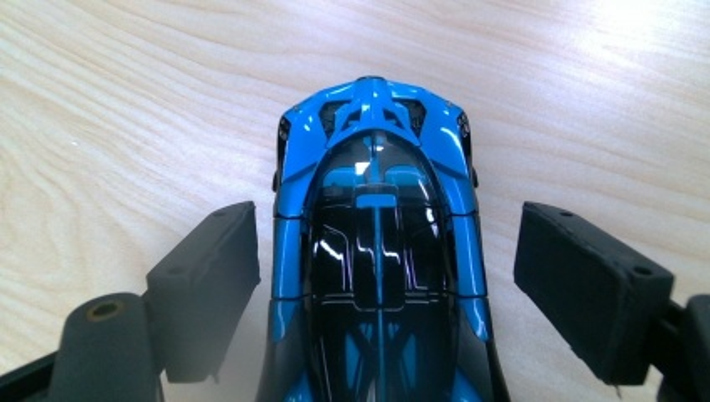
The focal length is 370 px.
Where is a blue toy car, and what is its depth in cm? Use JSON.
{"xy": [380, 330], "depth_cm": 7.9}
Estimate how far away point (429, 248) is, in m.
0.086
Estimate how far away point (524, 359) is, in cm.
11.8
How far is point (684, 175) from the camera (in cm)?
14.0
